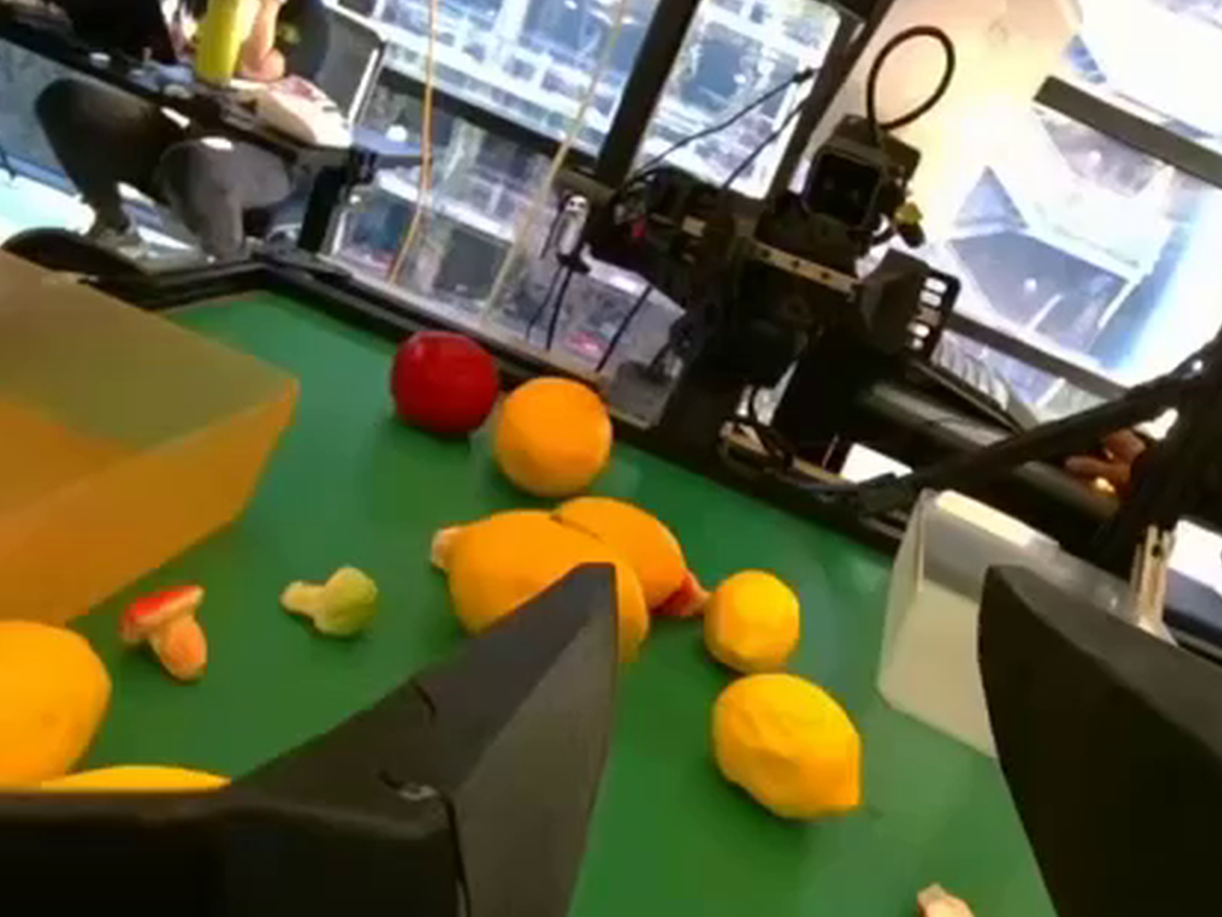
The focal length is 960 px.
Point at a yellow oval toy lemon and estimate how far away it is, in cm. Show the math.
Location: (785, 743)
Opposite edges: (714, 746), (859, 746)
Size in pixels = 859 - 714 = 145 px
Physical size: about 6.0 cm
Depth = focal length * physical size / size in pixels = 960 * 6.0 / 145 = 39.7 cm
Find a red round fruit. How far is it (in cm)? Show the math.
Location: (445, 380)
Opposite edges: (392, 383), (495, 383)
Size in pixels = 495 - 392 = 103 px
Physical size: about 6.5 cm
Depth = focal length * physical size / size in pixels = 960 * 6.5 / 103 = 60.6 cm
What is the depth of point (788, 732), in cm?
38.7
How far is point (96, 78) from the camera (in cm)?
190.5
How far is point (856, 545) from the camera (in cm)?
74.8
